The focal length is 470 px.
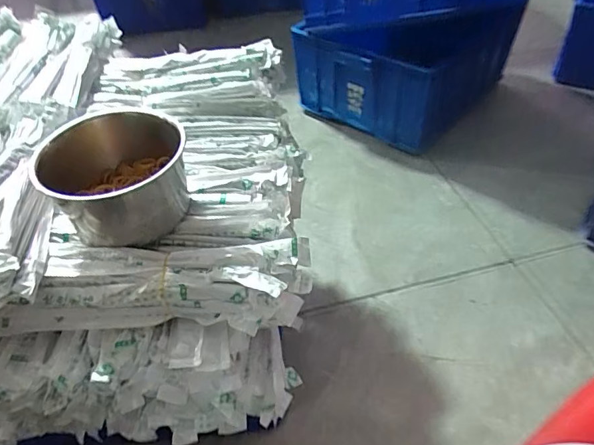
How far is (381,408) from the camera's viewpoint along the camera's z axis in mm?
743

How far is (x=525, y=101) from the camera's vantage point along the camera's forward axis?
1326 mm

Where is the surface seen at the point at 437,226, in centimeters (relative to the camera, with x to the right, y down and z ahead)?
(29.3, 0.8, 98.5)

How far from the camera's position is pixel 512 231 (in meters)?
0.981

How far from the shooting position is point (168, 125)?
0.463 m

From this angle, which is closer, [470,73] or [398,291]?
[398,291]

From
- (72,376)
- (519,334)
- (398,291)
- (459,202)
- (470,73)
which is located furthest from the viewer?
(470,73)

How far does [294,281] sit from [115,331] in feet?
0.557

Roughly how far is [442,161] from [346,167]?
226mm

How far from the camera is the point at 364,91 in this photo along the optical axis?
3.720 ft

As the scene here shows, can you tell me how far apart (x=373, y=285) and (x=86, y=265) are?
1.937 ft

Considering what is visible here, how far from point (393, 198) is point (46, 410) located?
80.1 centimetres

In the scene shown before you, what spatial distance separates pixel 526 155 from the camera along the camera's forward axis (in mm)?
1142

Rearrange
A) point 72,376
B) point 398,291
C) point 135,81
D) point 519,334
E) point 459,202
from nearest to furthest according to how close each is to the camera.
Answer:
point 72,376 → point 135,81 → point 519,334 → point 398,291 → point 459,202

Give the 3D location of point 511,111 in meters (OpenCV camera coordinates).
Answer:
(0.598, -0.309, 1.320)

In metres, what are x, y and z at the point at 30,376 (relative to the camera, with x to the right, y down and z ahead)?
(-0.232, 0.135, 0.412)

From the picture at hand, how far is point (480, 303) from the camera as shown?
85.2cm

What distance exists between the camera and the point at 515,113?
127.5 centimetres

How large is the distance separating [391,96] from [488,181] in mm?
299

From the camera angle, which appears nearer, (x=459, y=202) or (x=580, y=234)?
(x=580, y=234)

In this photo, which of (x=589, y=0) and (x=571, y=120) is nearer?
(x=571, y=120)

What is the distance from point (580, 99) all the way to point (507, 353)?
2.496ft

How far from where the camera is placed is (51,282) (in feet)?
1.368
